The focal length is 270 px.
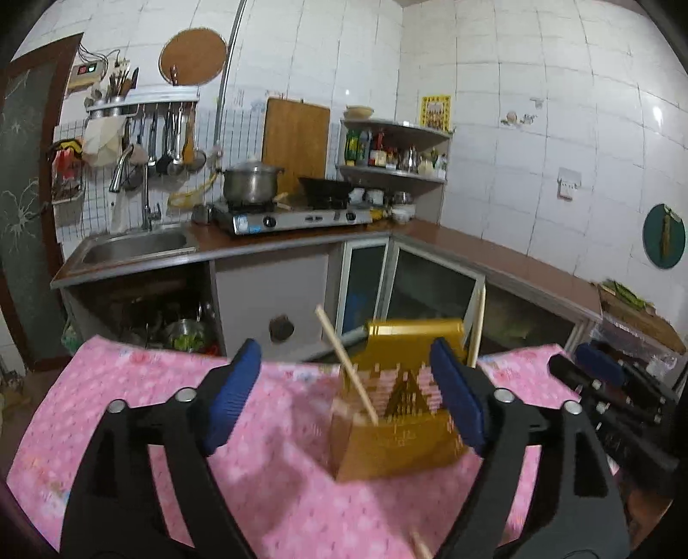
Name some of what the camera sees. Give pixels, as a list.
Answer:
- yellow holder (404,412)
- wall tiles (657,113)

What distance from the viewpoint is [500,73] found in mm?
1104

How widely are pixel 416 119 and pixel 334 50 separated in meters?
0.794

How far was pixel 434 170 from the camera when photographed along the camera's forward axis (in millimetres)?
1574

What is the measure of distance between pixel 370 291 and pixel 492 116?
135.1 cm

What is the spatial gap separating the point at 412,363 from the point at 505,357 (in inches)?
13.32

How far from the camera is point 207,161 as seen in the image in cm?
113.8

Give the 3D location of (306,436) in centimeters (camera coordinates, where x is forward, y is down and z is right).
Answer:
(27.7, 19.7, -4.6)

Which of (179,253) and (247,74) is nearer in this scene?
(179,253)

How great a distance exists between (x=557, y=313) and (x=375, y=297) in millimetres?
971

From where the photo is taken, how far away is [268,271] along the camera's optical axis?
1059 millimetres

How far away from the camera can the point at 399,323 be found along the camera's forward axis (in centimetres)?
24.6

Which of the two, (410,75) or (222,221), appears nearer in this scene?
(222,221)

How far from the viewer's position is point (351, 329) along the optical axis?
1.476 meters

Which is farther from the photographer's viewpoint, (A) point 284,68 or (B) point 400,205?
(B) point 400,205

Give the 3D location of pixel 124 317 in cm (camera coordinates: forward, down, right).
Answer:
(99.8, 22.1, -111.8)

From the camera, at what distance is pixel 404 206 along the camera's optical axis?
176.4 centimetres

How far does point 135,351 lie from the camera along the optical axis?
1.091 feet
